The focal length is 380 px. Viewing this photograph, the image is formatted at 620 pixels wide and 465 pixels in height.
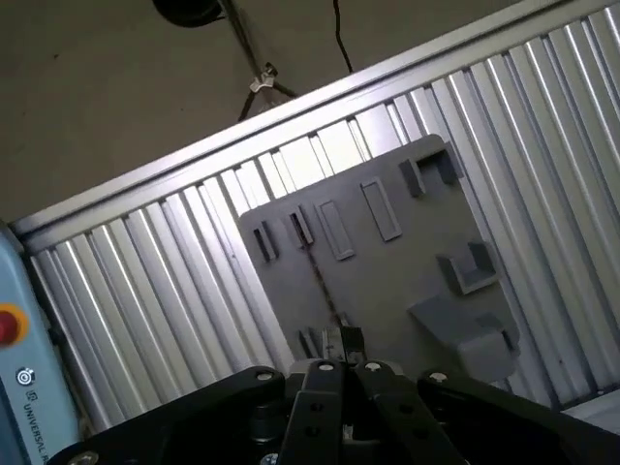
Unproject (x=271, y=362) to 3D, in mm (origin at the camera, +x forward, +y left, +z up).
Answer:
(366, 37, -121)

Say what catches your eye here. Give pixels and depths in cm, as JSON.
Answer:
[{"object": "grey holder tray", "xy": [388, 282], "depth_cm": 36.1}]

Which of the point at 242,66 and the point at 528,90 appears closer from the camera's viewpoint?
the point at 528,90

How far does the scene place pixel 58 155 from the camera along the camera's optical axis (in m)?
1.114

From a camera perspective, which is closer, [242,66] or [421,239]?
[421,239]

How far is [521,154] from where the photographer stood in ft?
1.192

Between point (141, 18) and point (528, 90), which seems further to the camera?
point (141, 18)

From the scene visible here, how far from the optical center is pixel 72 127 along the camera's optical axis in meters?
1.111

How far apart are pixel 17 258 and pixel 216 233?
0.173 meters

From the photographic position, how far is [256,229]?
1.114ft

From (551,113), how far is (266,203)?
28.4 cm

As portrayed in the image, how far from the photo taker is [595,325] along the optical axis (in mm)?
367

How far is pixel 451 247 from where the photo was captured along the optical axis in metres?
0.359

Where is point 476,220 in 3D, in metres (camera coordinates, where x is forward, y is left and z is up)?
(0.370, -0.160, 0.016)

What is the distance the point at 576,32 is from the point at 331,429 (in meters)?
0.435

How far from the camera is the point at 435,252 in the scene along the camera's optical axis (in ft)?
1.180

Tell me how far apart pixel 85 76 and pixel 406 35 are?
3.088 ft

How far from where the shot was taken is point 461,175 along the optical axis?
1.050ft
